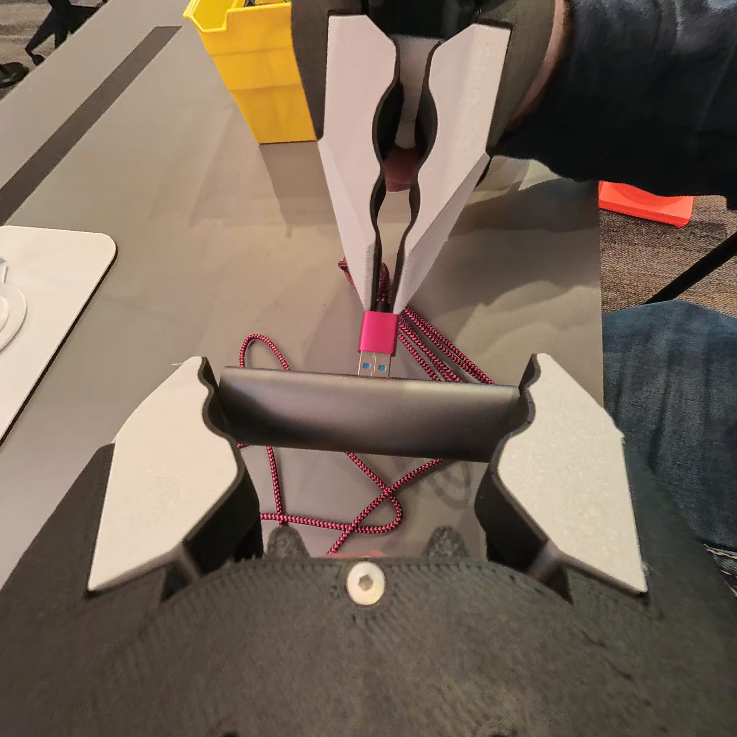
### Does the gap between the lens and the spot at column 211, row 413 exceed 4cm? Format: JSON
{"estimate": true}

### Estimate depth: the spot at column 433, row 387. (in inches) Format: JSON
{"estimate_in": 4}

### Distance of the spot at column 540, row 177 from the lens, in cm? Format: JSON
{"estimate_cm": 28}

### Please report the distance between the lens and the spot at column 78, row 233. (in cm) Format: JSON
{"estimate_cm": 30}

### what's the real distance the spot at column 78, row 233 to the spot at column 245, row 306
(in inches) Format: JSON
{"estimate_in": 8}

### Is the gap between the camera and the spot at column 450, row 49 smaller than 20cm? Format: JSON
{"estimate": true}

